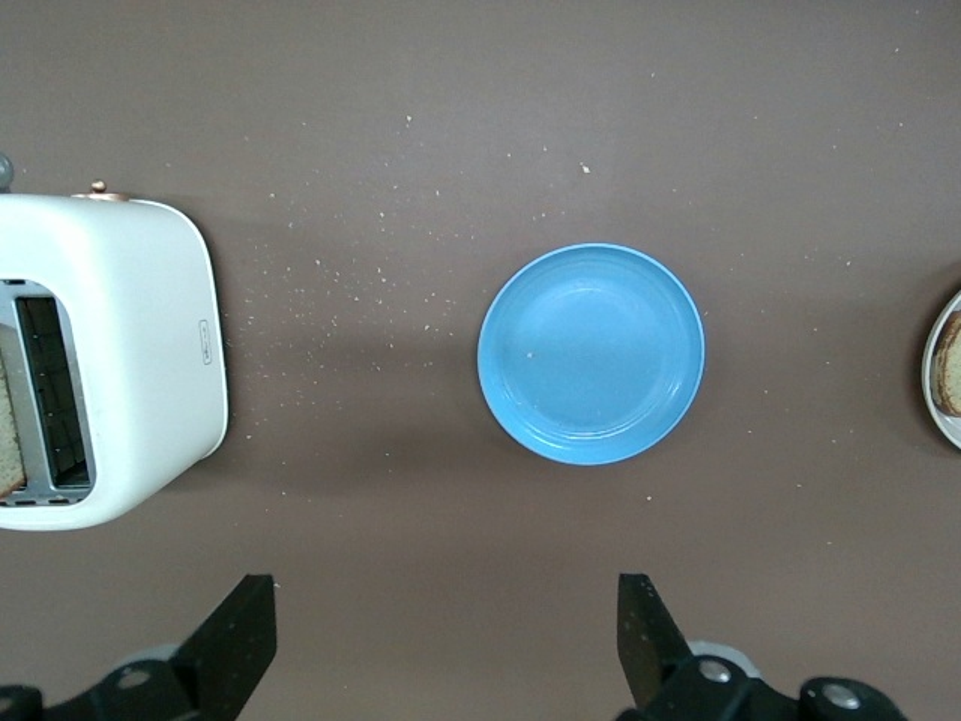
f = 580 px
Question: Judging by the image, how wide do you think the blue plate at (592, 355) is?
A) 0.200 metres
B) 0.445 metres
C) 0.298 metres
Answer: A

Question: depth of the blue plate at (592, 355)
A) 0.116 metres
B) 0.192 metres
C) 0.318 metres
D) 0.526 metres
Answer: D

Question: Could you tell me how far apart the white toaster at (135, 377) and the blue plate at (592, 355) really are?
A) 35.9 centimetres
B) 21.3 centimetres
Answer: A

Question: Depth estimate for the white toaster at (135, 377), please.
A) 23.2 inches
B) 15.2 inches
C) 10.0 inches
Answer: B

